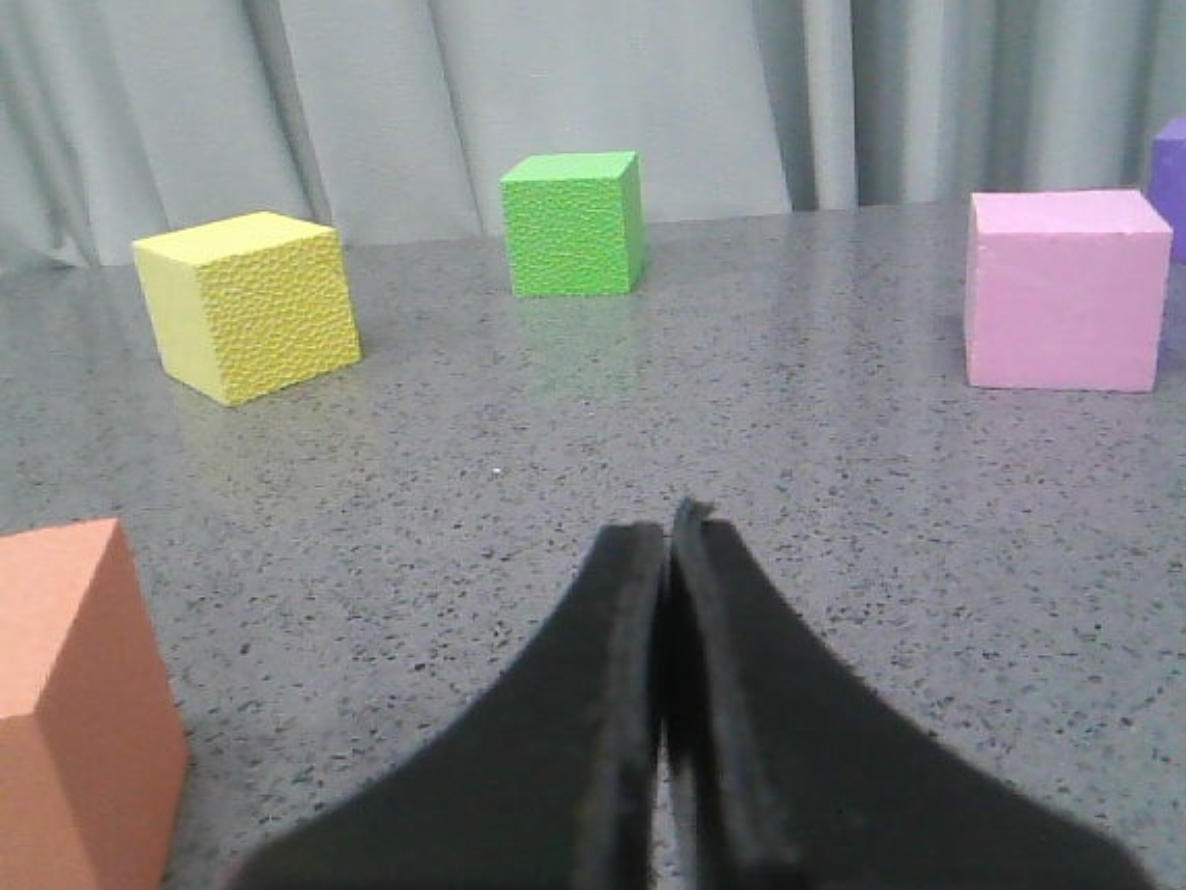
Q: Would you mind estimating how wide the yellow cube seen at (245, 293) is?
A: About 8.3 cm.
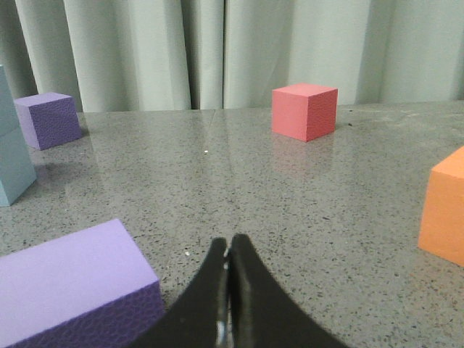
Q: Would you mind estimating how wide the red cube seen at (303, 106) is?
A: About 8.5 cm.
